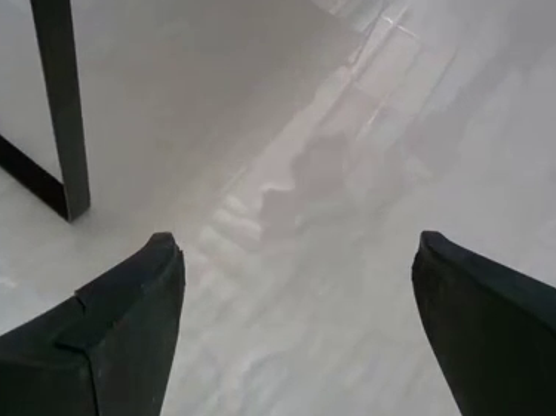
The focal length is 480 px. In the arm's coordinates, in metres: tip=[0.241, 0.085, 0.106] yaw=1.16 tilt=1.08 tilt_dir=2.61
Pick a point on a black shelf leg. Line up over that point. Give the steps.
Black shelf leg: pixel (48, 52)
Going straight down, the gripper lands at: (218, 393)
Offset right in the image ≈ -0.068 m
Offset up in the image ≈ 0.054 m
Image right, in the arm's axes = (cos(yaw), sin(yaw)) = (cos(1.16), sin(1.16)) = (0.399, 0.917)
Image up, in the arm's axes = (-sin(yaw), cos(yaw)) = (-0.917, 0.399)
Move = offset right × image right + offset up × image up = -0.068 × (0.399, 0.917) + 0.054 × (-0.917, 0.399) = (-0.077, -0.041) m
New position = tip + move = (0.241, 0.085) + (-0.077, -0.041) = (0.164, 0.044) m
Distance to move = √((-0.077)² + (-0.041)²) = 0.087 m
Lined up before the move (within 0.02 m)? 0.087 ≥ 0.02, so no
